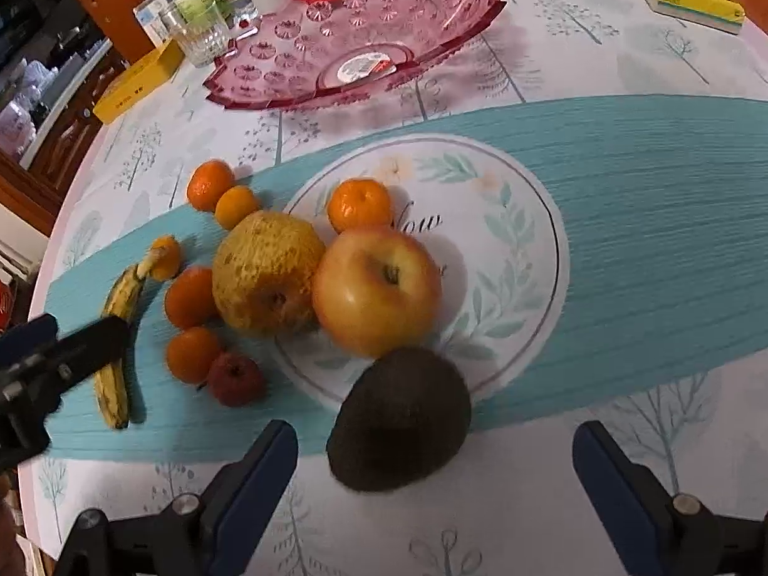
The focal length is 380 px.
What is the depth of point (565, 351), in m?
0.20
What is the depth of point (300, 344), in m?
0.22
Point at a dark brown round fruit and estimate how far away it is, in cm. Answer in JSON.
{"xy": [403, 419], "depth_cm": 14.9}
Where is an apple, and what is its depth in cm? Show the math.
Pixel: (376, 284)
Opposite edges: (376, 226), (376, 357)
Size in the image = 357 - 226 = 131 px
Actual size ≈ 6.2 cm
Distance from the camera = focal length × actual size / size in the image = 380 × 6.2 / 131 = 18.0 cm
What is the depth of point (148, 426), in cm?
22.2
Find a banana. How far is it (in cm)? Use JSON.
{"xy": [121, 301], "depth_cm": 23.0}
